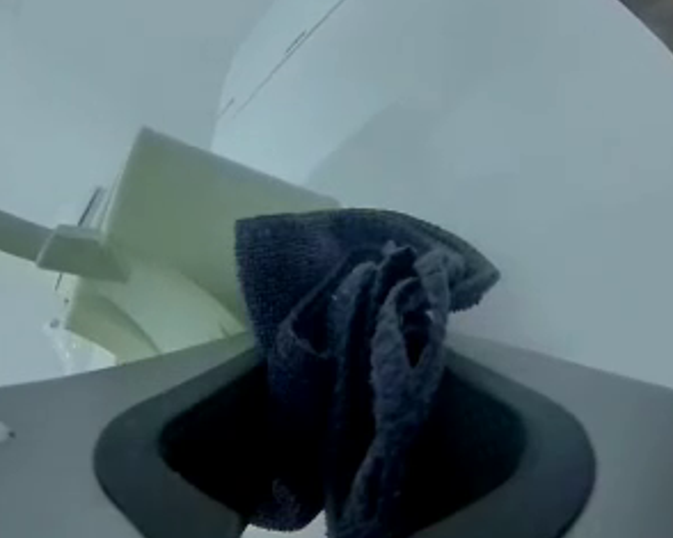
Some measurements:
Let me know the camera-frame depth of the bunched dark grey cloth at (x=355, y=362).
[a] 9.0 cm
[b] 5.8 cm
a

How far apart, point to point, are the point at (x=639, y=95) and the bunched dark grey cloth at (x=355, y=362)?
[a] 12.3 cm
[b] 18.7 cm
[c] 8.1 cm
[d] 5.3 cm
a

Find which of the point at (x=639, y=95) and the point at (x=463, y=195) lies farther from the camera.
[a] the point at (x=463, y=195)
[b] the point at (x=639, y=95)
a

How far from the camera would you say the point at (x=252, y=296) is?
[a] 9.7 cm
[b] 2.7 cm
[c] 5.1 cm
a

